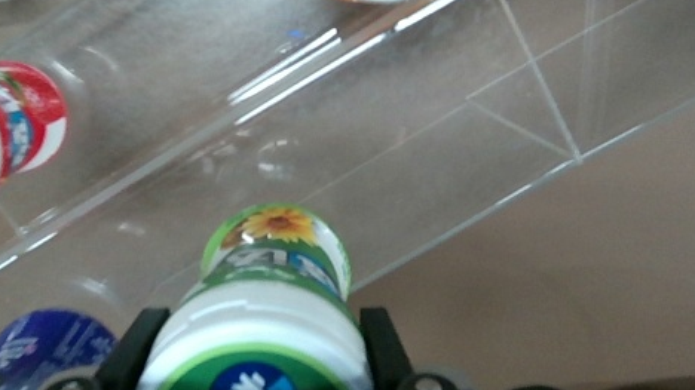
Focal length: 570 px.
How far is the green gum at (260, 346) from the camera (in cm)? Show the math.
Real span ≈ 4.6 cm
Endpoints: (152, 346), (364, 346)
Span in the image = 364 − 152 = 212 px
Distance = focal length × real span ÷ span in the image = 570 × 4.6 ÷ 212 = 12.4 cm
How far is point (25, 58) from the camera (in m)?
0.345
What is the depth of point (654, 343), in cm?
37.3
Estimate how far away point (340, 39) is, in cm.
33.7
